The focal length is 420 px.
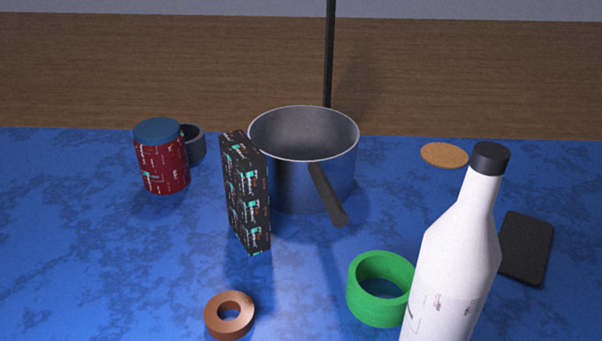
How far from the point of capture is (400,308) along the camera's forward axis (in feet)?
1.780

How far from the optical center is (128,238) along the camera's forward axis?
0.696m

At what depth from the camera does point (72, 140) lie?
94.5 centimetres

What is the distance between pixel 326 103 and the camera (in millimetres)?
2257

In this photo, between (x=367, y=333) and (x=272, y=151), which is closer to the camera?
(x=367, y=333)

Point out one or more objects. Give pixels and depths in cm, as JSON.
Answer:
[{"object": "phone", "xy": [524, 248], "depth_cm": 67.2}, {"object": "jar", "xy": [162, 155], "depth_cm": 73.3}, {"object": "bottle", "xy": [458, 256], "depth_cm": 39.6}, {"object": "pot", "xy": [308, 143], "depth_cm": 88.4}]

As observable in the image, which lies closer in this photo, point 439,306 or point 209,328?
point 439,306

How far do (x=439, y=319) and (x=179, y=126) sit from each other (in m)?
0.529

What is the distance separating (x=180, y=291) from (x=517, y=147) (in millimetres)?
759

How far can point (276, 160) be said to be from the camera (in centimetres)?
68.7

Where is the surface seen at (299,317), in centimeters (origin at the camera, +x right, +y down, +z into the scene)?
(-0.1, 20.0, 57.4)

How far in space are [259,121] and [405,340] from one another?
466 mm

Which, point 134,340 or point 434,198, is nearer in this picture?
point 134,340

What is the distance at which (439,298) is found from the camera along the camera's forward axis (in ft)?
1.401

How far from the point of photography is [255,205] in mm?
612

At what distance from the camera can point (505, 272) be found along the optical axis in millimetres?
632

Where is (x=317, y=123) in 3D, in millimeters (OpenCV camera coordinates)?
(34, -94, 854)

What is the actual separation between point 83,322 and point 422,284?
1.453 feet
